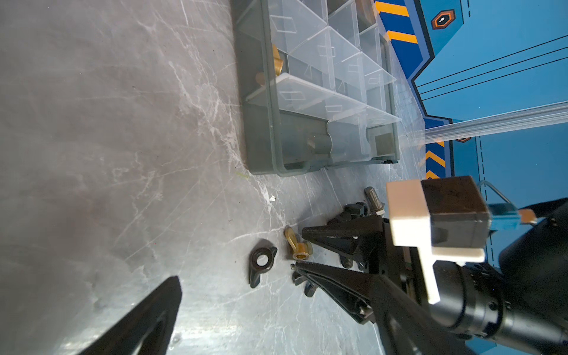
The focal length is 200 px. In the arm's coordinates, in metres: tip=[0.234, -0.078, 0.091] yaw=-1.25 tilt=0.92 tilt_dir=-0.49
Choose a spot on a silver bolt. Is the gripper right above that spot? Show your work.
Silver bolt: pixel (373, 198)
Going straight down, the gripper lands at: (201, 255)
Offset right in the image ≈ 0.305 m
Offset up in the image ≈ 0.039 m
Image right, in the arm's axes = (cos(yaw), sin(yaw)) = (cos(-1.25), sin(-1.25)) = (0.315, -0.949)
Image up, in the arm's axes = (-sin(yaw), cos(yaw)) = (0.949, 0.315)
Move = offset right × image right + offset up × image up = 0.305 × (0.315, -0.949) + 0.039 × (0.949, 0.315) = (0.133, -0.277) m
Target = tip + move = (0.234, -0.078) + (0.133, -0.277) = (0.367, -0.355) m
Distance to move = √(0.133² + (-0.277)²) = 0.307 m
Lined up (within 0.02 m)? 0.307 ≥ 0.02, so no
